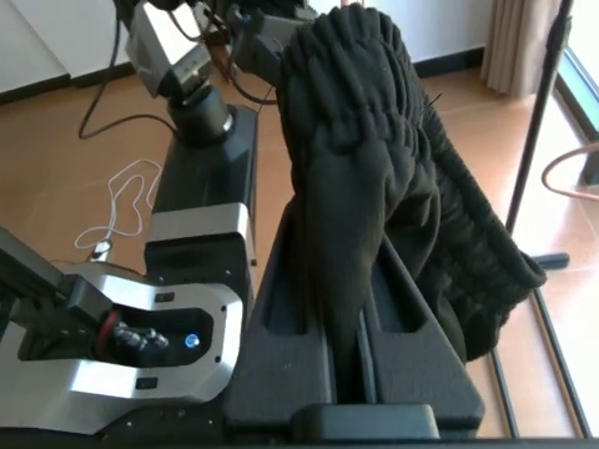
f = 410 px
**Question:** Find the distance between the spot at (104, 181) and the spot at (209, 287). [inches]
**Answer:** roughly 75.6 inches

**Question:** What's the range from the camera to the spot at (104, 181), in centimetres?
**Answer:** roughly 215.1 centimetres

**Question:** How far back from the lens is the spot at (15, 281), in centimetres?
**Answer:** roughly 34.5 centimetres

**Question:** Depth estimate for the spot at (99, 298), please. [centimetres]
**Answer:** roughly 40.9 centimetres

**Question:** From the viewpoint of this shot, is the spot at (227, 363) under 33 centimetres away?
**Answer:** no

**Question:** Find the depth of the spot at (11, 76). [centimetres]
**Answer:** roughly 276.1 centimetres

